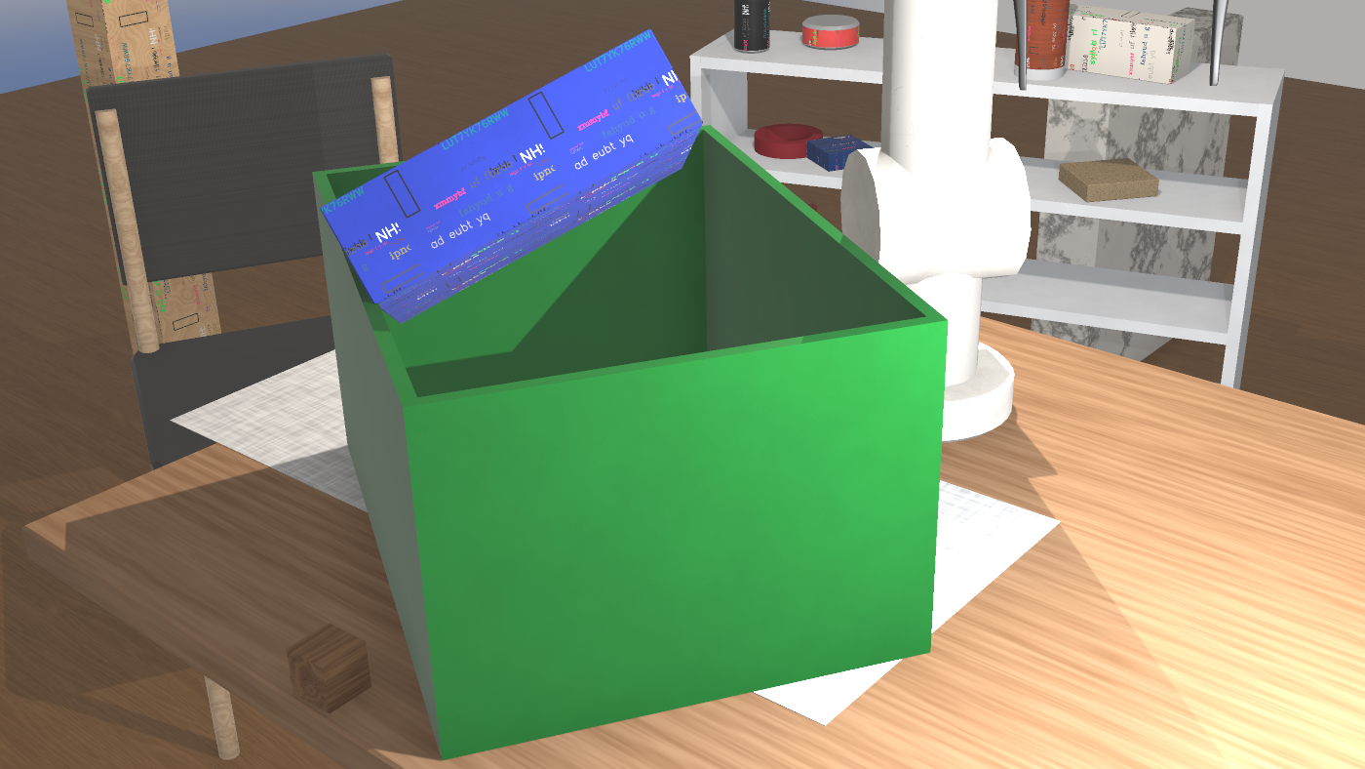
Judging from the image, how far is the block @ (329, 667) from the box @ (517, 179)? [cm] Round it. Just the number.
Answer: 30
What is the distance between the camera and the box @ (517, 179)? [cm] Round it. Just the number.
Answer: 93
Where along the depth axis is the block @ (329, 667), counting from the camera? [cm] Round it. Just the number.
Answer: 92
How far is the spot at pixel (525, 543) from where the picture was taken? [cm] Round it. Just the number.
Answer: 85
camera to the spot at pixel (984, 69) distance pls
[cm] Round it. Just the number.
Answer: 113
